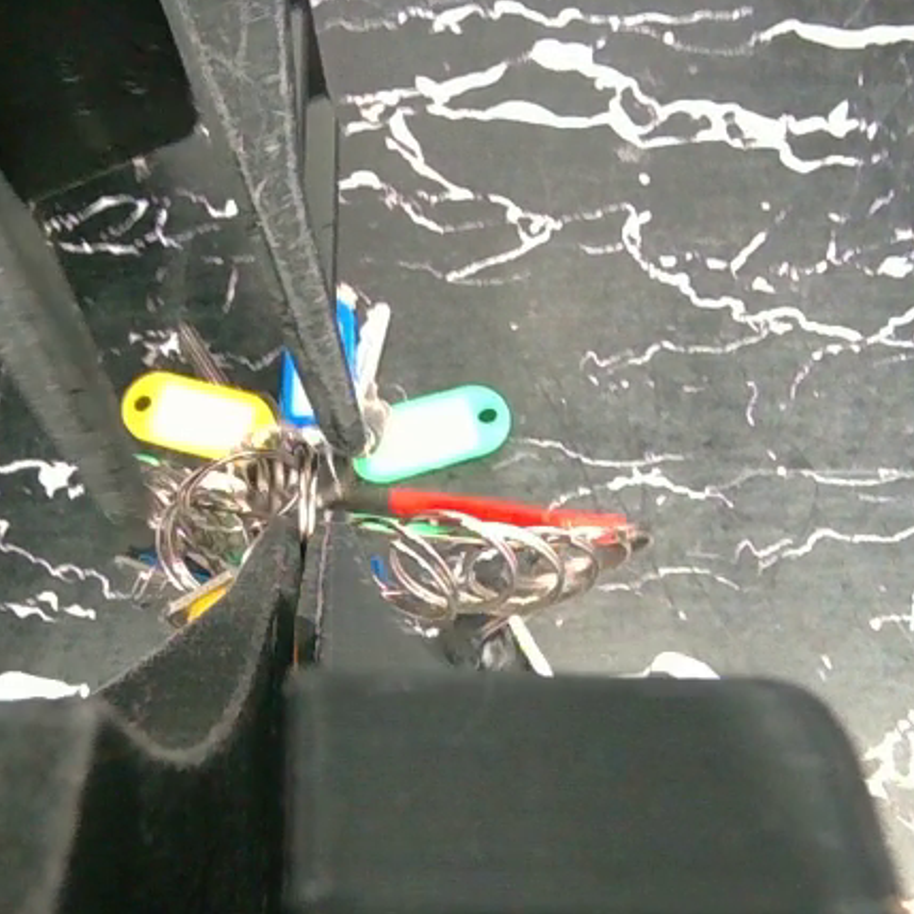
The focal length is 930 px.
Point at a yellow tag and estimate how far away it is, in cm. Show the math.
Location: (186, 414)
Opposite edges: (188, 452), (205, 381)
Apparent size = √((205 − 188)² + (452 − 381)²) = 73 px
Physical size ≈ 2.2 cm
Distance from the camera = focal length × physical size ÷ apparent size = 930 × 2.2 ÷ 73 = 28.0 cm
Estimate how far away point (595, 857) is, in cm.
3.0
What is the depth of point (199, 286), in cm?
30.0
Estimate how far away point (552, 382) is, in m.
0.280
